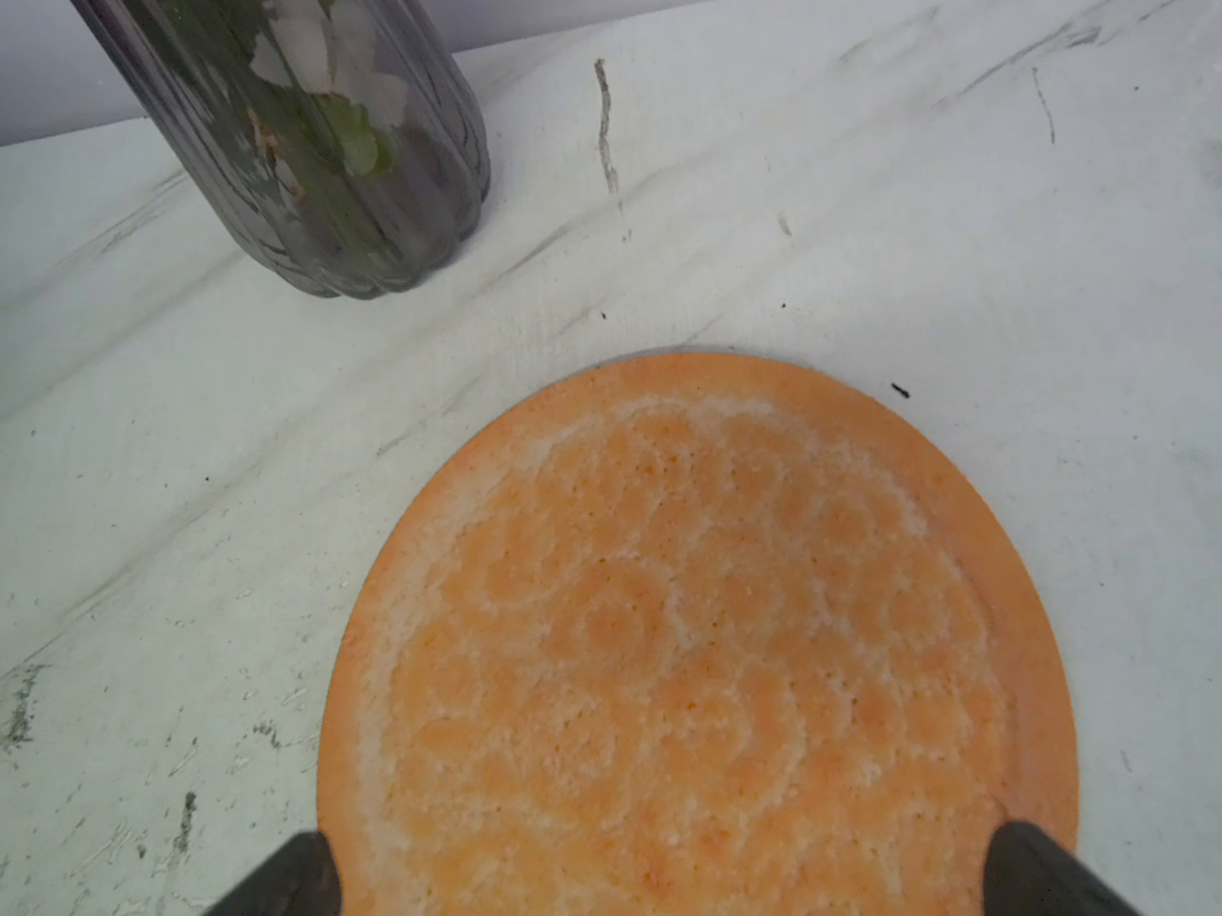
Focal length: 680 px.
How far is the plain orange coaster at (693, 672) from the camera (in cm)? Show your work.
Actual size ≈ 22.1 cm
Opposite edges: (322, 723), (1074, 723)
Size in pixels = 1074 - 322 = 752 px
Distance = focal length · actual size / size in pixels = 680 · 22.1 / 752 = 20.0 cm
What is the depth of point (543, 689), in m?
0.206
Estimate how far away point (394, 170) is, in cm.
23.6
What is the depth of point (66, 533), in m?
0.249
